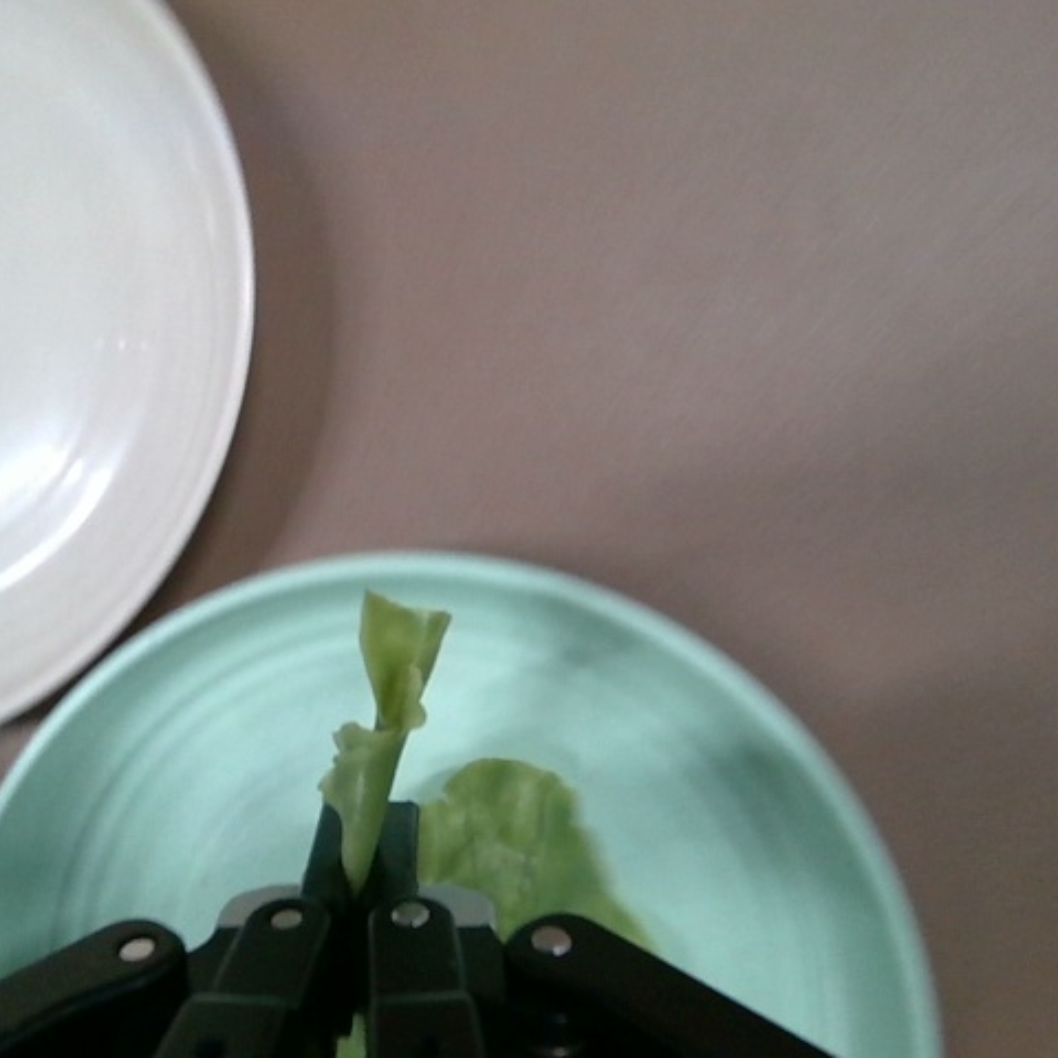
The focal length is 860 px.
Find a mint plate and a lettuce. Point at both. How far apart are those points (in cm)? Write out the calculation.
Mint plate: pixel (774, 772), depth ~ 16.6 cm
Lettuce: pixel (389, 739), depth ~ 14.0 cm
Gap in the image plane ~ 7.5 cm
Depth gap = 16.6 - 14.0 = 2.6 cm
Straight-line distance = sqrt(gap in the image plane**2 + depth gap**2) = sqrt(7.5**2 + 2.6**2) = 7.9 cm
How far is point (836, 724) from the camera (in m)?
0.18
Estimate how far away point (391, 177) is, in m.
0.20
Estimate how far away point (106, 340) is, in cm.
19.4
